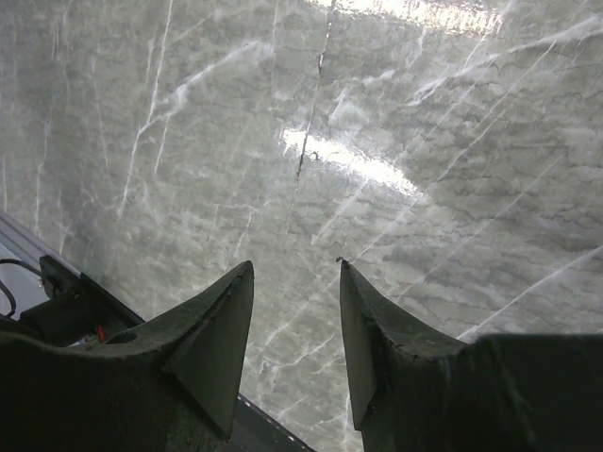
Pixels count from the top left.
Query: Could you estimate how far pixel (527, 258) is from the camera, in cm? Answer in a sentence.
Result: The camera is separated from pixel (527, 258) by 18.5 centimetres.
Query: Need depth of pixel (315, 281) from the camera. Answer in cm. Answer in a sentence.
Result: Relative to the camera, pixel (315, 281) sits at a depth of 26.6 centimetres.
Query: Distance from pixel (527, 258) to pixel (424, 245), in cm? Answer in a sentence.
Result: As the crow flies, pixel (424, 245) to pixel (527, 258) is 5.2 centimetres.
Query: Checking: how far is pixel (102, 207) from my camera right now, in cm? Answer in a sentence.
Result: Pixel (102, 207) lies at roughly 39.4 centimetres from the camera.
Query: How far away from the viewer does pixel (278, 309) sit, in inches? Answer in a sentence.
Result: In camera coordinates, pixel (278, 309) has a depth of 11.7 inches.
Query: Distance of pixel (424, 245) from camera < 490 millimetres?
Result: Yes
